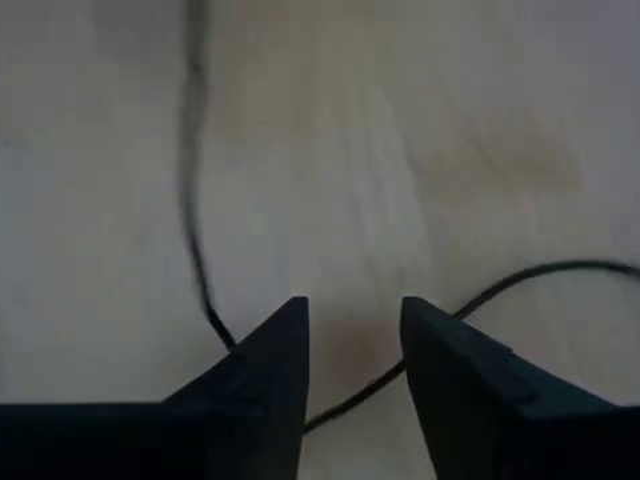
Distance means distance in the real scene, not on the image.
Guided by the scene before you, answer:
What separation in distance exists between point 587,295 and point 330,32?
107 millimetres

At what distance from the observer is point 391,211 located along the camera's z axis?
0.12 meters

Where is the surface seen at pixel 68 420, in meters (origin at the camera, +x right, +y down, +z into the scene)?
(-0.020, 0.015, 0.034)

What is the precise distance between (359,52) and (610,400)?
119 millimetres

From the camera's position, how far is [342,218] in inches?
4.99

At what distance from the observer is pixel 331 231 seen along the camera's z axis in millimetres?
127

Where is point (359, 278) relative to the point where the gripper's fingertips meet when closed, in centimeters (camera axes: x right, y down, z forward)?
(0.2, -0.8, 1.4)

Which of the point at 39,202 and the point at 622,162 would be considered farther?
the point at 39,202

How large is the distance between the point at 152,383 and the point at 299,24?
0.392 ft

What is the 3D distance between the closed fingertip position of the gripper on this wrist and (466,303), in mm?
33

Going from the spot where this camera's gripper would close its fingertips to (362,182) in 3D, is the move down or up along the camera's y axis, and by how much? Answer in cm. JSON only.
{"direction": "up", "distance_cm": 3.6}

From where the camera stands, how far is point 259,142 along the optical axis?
0.438 ft

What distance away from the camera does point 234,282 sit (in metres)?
0.13

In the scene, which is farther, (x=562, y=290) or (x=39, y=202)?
(x=39, y=202)

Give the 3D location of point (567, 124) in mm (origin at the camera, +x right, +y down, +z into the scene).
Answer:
(70, -33, 122)

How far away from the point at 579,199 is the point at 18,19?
19.4 centimetres

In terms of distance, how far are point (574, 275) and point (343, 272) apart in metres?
0.06

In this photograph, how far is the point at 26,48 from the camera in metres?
0.15

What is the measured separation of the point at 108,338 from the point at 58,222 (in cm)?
4.2

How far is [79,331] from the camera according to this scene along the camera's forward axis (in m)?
0.13

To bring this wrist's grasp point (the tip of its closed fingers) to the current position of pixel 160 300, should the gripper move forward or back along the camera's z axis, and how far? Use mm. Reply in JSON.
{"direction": "forward", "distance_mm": 21}

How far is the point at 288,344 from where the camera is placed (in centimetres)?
7.8

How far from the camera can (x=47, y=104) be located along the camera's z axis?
145 mm

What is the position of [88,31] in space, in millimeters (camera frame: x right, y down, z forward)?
(-80, -72, 147)

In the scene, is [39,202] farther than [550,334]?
Yes
